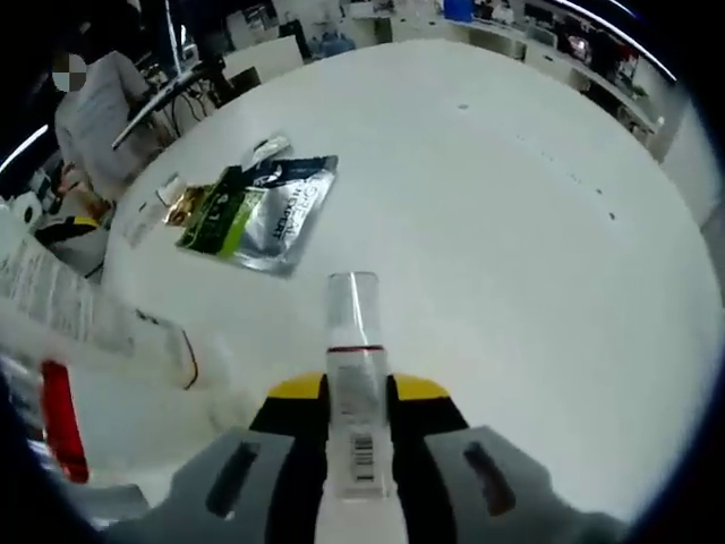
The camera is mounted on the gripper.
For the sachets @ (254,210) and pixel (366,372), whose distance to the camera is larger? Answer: the sachets @ (254,210)
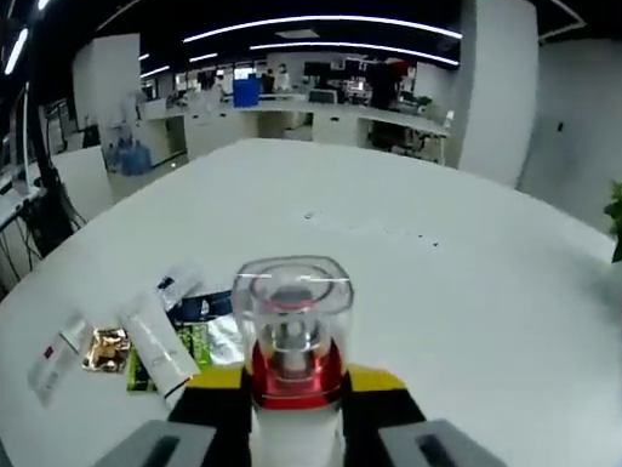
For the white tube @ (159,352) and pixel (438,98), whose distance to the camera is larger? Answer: pixel (438,98)
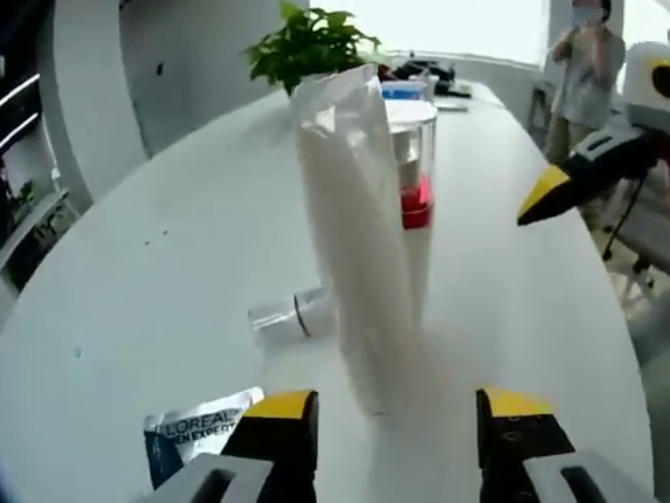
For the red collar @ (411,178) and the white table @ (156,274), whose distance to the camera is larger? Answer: the white table
